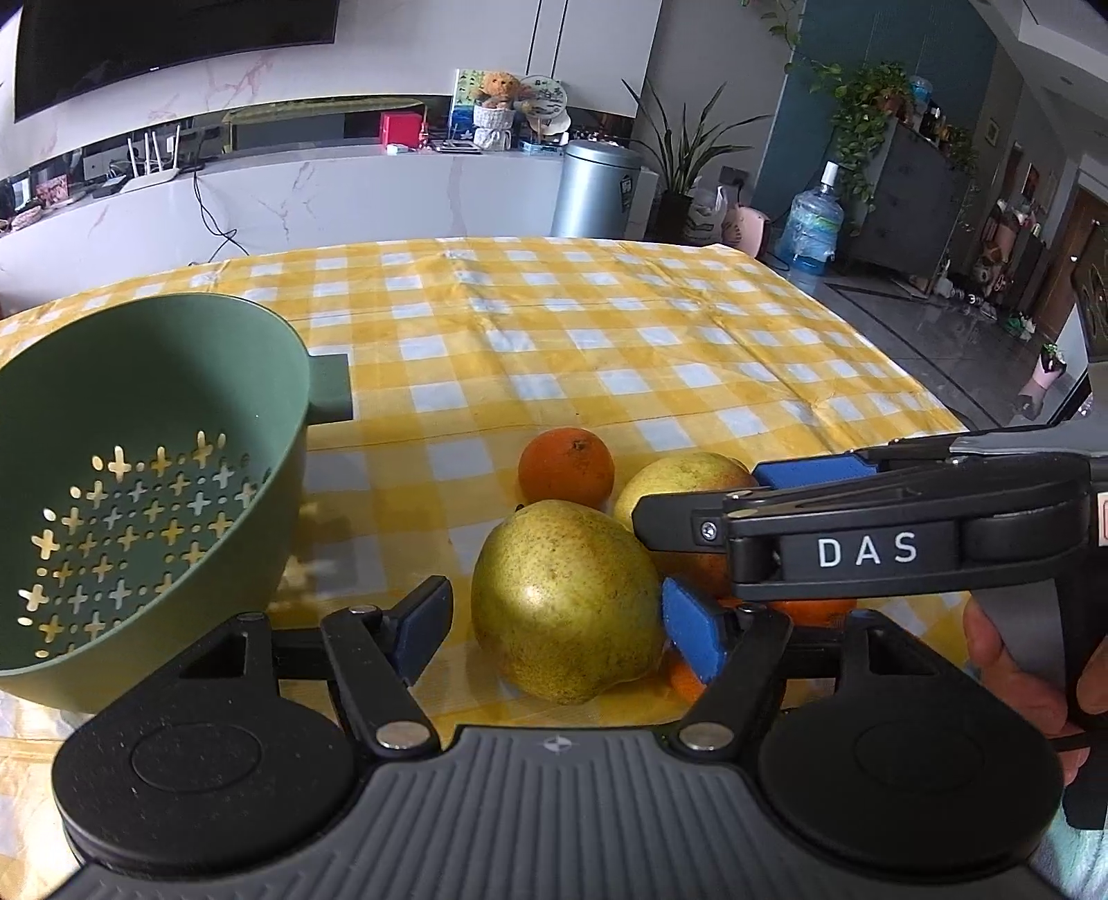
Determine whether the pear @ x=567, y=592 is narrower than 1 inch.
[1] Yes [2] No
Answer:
2
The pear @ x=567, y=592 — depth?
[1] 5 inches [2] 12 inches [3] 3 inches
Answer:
1
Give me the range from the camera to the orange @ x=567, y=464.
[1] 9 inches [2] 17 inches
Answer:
1
